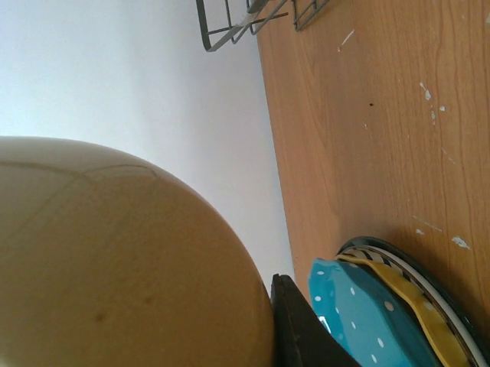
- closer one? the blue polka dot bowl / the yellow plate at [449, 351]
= yellow plate
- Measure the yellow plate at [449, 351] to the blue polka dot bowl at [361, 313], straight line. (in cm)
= 7.6
